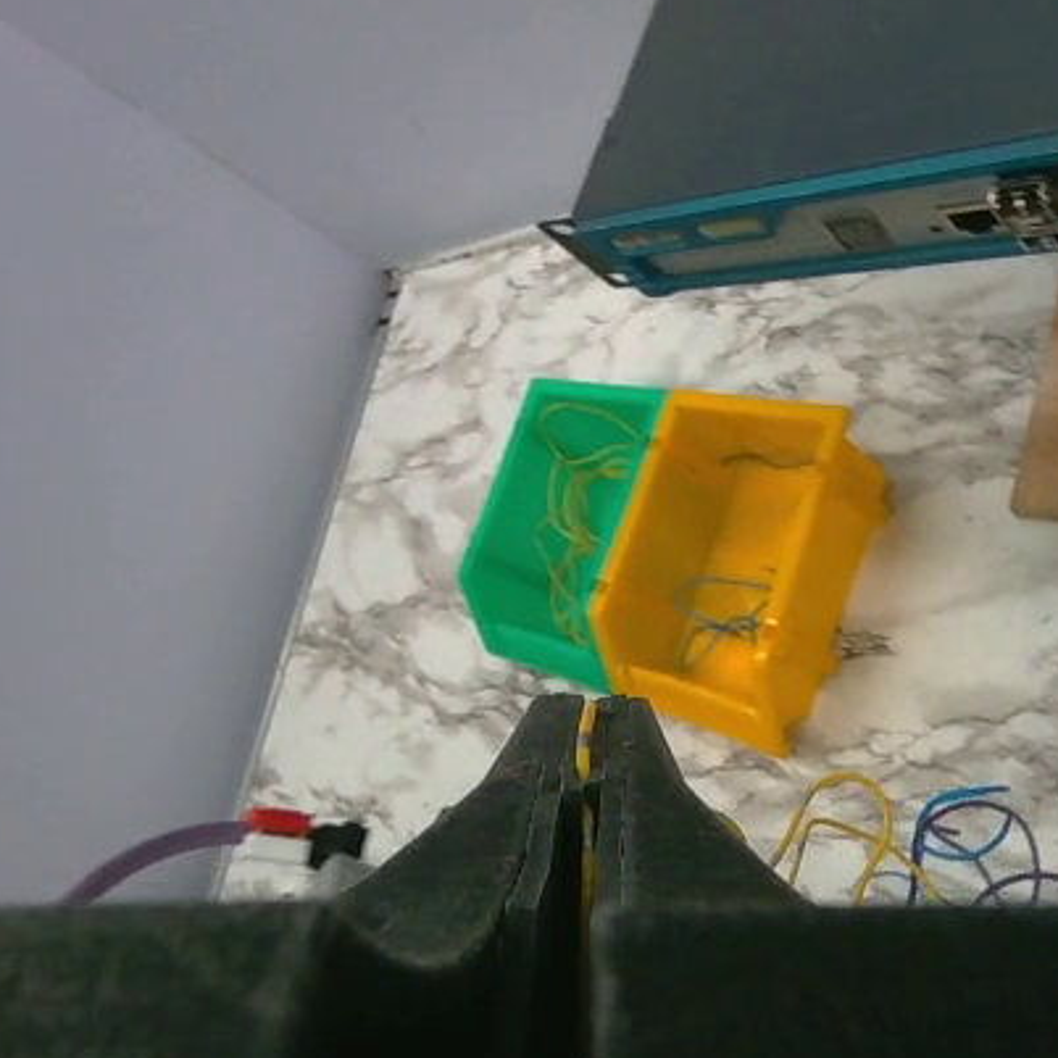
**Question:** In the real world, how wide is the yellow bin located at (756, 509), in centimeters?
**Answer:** I'd put it at 13.0cm.

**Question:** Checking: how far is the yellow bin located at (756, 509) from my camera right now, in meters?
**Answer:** It's roughly 0.633m from the lens.

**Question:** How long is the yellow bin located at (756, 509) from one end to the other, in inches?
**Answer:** It's about 7.2in long.

